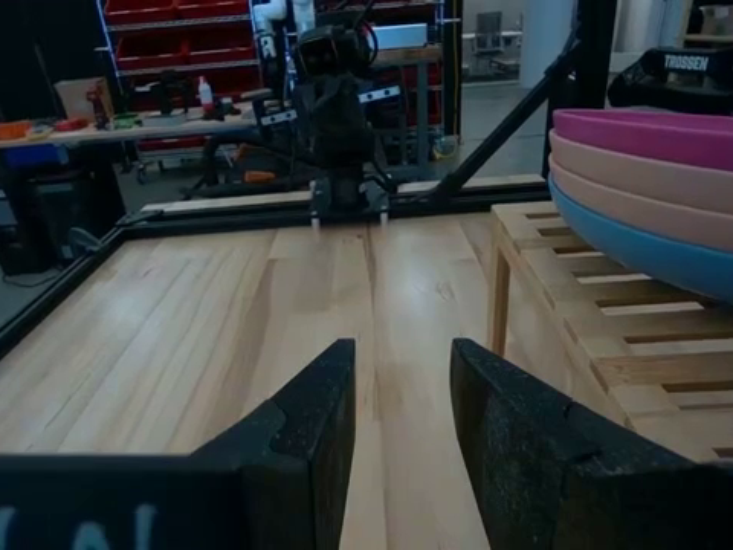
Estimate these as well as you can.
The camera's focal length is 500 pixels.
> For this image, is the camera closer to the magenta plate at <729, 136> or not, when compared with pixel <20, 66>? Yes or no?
Yes
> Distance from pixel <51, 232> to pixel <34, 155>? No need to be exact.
50 cm
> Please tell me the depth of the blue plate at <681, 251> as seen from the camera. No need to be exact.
17 cm
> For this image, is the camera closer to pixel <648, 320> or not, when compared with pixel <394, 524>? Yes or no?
Yes
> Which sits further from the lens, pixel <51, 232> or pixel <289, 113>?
Pixel <51, 232>
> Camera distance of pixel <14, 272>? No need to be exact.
300 cm
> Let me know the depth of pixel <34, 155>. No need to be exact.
300 cm
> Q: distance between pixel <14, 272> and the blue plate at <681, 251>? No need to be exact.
363 cm
